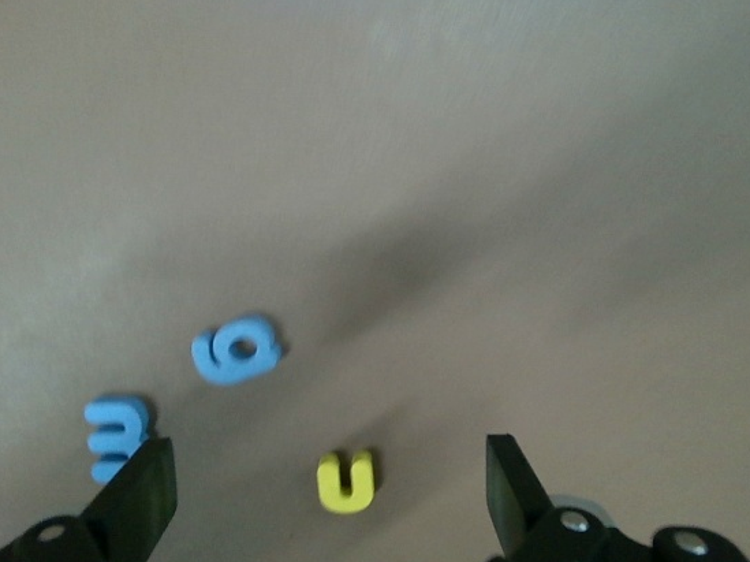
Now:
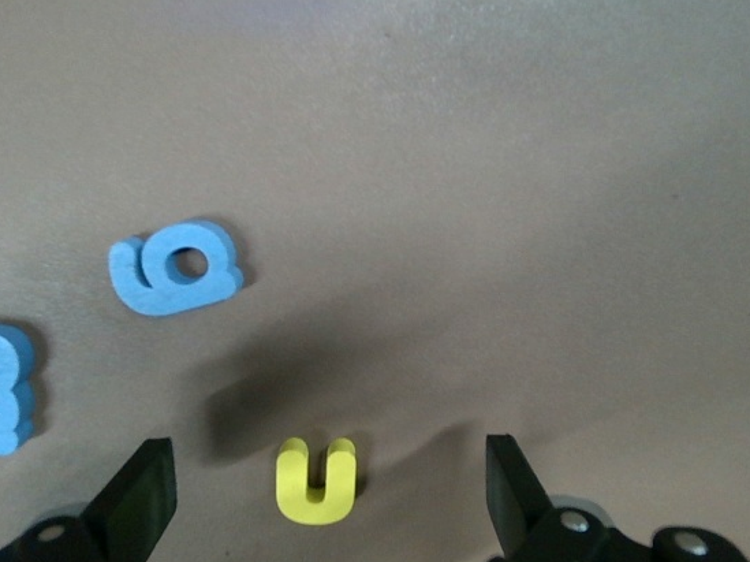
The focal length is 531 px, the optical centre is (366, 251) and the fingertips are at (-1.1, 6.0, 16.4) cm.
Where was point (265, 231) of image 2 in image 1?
[294, 316]
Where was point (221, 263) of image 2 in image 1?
[266, 343]
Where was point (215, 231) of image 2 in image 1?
[259, 322]
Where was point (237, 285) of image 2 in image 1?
[277, 356]
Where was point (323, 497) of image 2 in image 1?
[351, 493]
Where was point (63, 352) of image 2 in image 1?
[166, 412]
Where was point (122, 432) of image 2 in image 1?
[210, 461]
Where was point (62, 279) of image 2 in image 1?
[161, 365]
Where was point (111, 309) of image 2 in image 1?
[195, 383]
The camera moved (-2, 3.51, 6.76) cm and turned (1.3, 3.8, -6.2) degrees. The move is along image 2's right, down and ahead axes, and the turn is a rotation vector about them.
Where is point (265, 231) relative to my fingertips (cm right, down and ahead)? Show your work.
In image 1: (294, 316)
Lens distortion: small
With the camera's turn undone = (294, 316) rotated by (-1.3, -3.8, 6.2) degrees = (250, 319)
Shift in y = 319 - 231 = 88 px
Pixels from centre = 319 - 251 = 68 px
Depth = (focal length * move down - pixels from centre * move ahead) / shift = (531 * 3.51 - 68 * 6.76) / 88 = (1863.81 - 459.68) / 88 = 1404.13 / 88 = 16.0 cm
Right of the camera = (x - centre x) * depth / focal length = (265 - 366) * 16.0 / 531 = -3.0 cm
Down from the camera = (y - centre y) * depth / focal length = (231 - 251) * 16.0 / 531 = -0.6 cm
From the fingertips = (right, down, depth) - fingertips = (-3.0, -0.6, 16.0) - (-1.1, 6.0, 16.4) = (-1.9, -6.6, -0.4) cm
If I closed now, would that point be between the fingertips? no
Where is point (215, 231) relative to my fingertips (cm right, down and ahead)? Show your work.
In image 1: (259, 322)
Lens distortion: small
With the camera's turn undone = (259, 322) rotated by (-1.3, -3.8, 6.2) degrees = (214, 321)
Shift in y = 321 - 231 = 90 px
Pixels from centre = 321 - 251 = 70 px
Depth = (focal length * move down - pixels from centre * move ahead) / shift = (531 * 3.51 - 70 * 6.76) / 90 = (1863.81 - 473.2) / 90 = 1390.61 / 90 = 15.5 cm
Right of the camera = (x - centre x) * depth / focal length = (215 - 366) * 15.5 / 531 = -4.4 cm
Down from the camera = (y - centre y) * depth / focal length = (231 - 251) * 15.5 / 531 = -0.6 cm
From the fingertips = (right, down, depth) - fingertips = (-4.4, -0.6, 15.5) - (-1.1, 6.0, 16.4) = (-3.3, -6.6, -0.9) cm
If I closed now, would that point be between the fingertips? no
